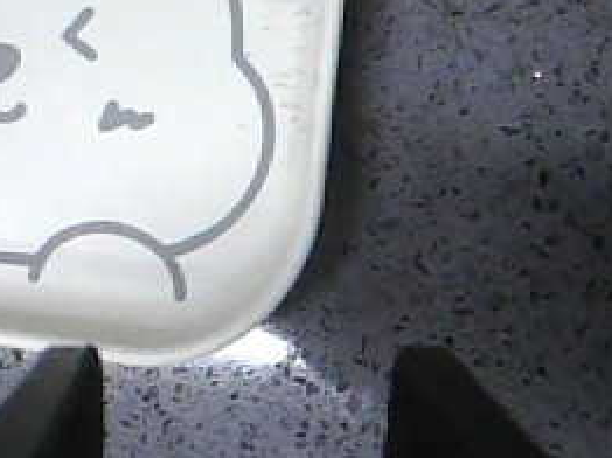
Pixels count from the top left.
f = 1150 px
The spot at pixel [412, 349] sits 122 mm from the camera.
The spot at pixel [568, 302] is at a depth of 205 mm.
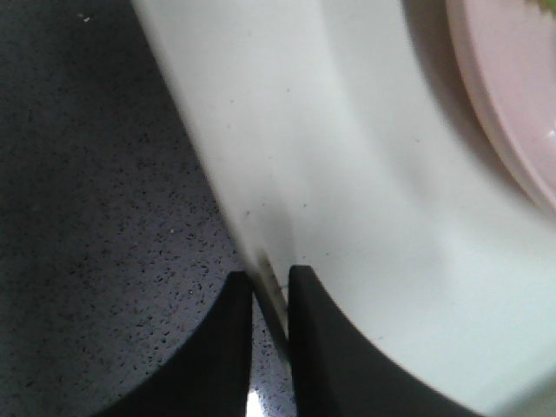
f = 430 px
The spot at pixel [542, 360] sits 166 mm from the camera.
The spot at pixel [163, 172] is at a depth of 247 mm.
